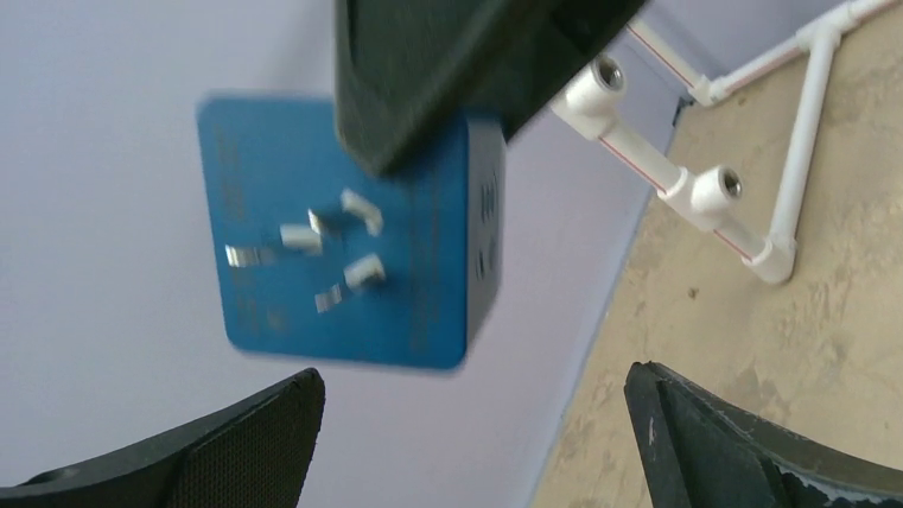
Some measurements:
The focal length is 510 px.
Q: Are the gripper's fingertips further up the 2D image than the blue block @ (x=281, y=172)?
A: no
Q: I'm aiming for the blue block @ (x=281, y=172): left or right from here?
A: left
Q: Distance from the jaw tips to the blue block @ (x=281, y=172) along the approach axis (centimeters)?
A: 0.9 centimeters
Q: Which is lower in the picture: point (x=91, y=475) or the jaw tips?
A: point (x=91, y=475)
